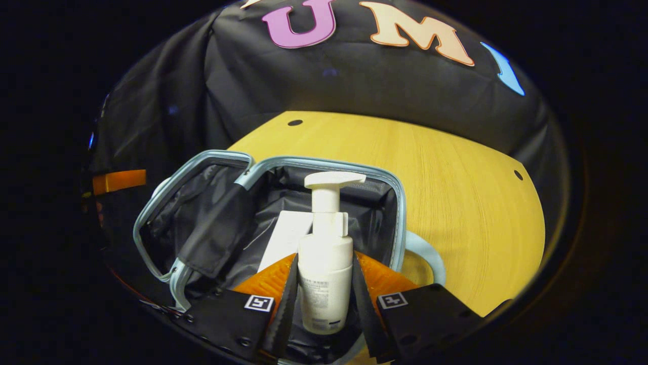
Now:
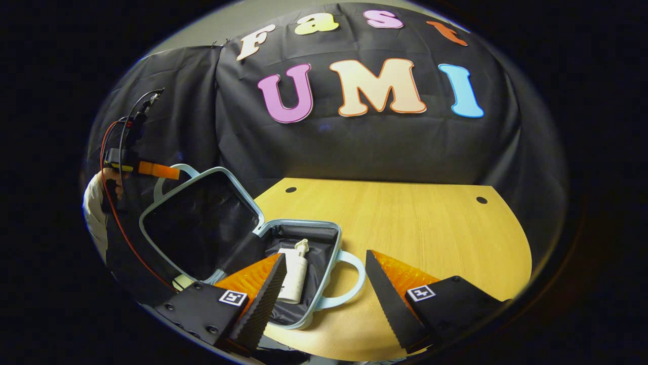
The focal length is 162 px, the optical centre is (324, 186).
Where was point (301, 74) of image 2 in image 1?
[322, 4]
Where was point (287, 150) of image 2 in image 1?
[294, 78]
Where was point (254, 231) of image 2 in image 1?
[237, 180]
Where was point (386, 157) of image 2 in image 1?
[425, 97]
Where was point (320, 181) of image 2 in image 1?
[335, 117]
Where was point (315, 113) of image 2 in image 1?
[336, 38]
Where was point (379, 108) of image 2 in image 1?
[423, 46]
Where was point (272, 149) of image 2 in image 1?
[273, 78]
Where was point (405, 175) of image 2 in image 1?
[444, 123]
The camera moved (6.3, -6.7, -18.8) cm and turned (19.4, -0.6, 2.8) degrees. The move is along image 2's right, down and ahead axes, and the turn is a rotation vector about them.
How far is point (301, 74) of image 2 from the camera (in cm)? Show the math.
In image 1: (322, 4)
Lens distortion: too large to triangulate
Estimated depth ~ 57.7 cm
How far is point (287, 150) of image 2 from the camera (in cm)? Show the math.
In image 1: (294, 78)
Lens distortion: too large to triangulate
Estimated depth ~ 80.3 cm
